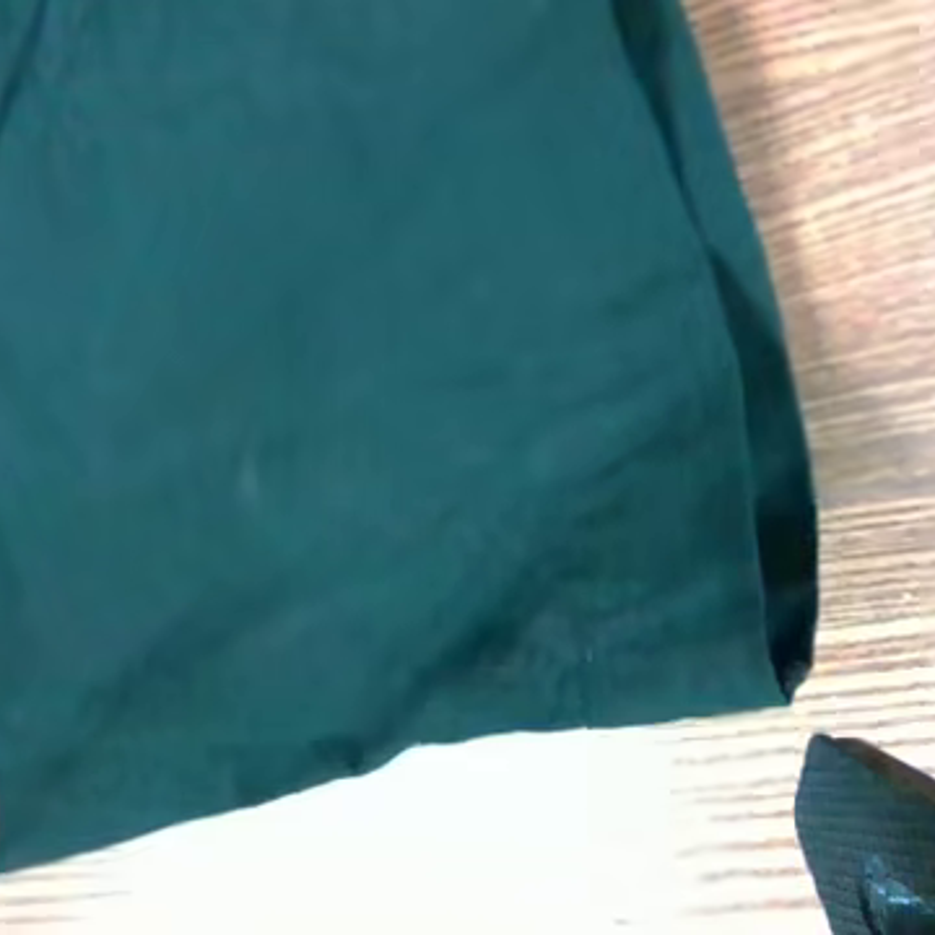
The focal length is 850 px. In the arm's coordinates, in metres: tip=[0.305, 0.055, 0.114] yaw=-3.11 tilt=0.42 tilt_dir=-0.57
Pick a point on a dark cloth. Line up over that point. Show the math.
Dark cloth: at (198, 427)
Going straight down, the gripper lands at: (587, 518)
Error right in the image ≈ -0.111 m
Error up in the image ≈ 0.016 m
Image right, in the arm's axes = (cos(yaw), sin(yaw)) = (cos(-3.11), sin(-3.11)) = (-1.000, -0.032)
Image up, in the arm's axes = (-sin(yaw), cos(yaw)) = (0.032, -1.000)
Move = error right × image right + error up × image up = -0.111 × (-1.000, -0.032) + 0.016 × (0.032, -1.000) = (0.112, -0.012) m
Target = tip + move = (0.305, 0.055) + (0.112, -0.012) = (0.417, 0.043) m
Distance to move = √(0.112² + (-0.012)²) = 0.113 m
Lined up to begin with (within 0.02 m)? 0.113 ≥ 0.02, so no
